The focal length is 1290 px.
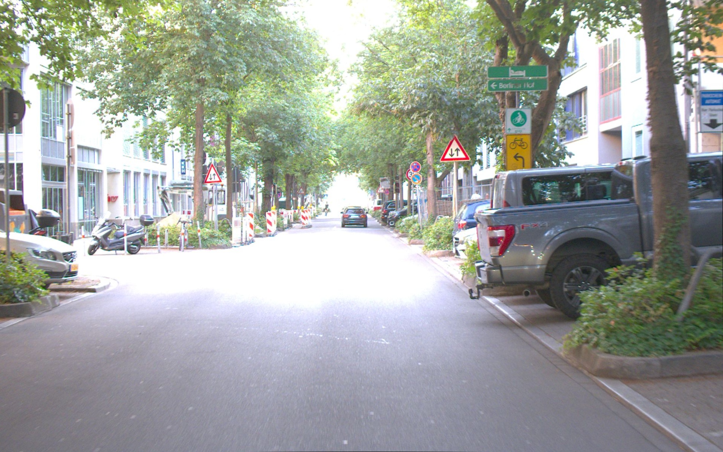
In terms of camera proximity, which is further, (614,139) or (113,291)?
(614,139)

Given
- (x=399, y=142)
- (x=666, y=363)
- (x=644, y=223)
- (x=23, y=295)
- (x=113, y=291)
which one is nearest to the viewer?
(x=666, y=363)

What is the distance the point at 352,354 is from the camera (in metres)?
13.1

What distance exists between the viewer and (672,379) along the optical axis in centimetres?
1069

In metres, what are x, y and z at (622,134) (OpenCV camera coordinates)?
(9.30, -3.05, 45.57)

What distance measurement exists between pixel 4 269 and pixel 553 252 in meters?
7.87

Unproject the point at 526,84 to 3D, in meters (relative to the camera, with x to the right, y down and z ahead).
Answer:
(2.74, -2.23, 21.14)

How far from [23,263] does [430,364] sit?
8898mm

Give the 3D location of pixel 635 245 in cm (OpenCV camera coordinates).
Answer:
(341, 29, 1590)

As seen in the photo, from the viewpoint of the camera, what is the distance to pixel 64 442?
8375mm

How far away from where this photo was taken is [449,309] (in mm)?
18381

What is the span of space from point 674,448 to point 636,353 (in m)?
2.85

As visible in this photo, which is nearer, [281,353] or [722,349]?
[722,349]

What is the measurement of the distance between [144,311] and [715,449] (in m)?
11.7

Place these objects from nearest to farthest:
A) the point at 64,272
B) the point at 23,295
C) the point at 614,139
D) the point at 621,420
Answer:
the point at 621,420, the point at 23,295, the point at 64,272, the point at 614,139

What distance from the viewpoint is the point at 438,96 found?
1333 inches

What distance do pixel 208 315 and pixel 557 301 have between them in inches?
188

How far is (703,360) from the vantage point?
10.7 metres

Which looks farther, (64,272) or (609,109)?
(609,109)

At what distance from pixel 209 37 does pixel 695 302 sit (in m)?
33.9

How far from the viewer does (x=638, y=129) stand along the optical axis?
4082 cm

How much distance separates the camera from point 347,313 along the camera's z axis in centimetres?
1748

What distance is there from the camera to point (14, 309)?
17.8m
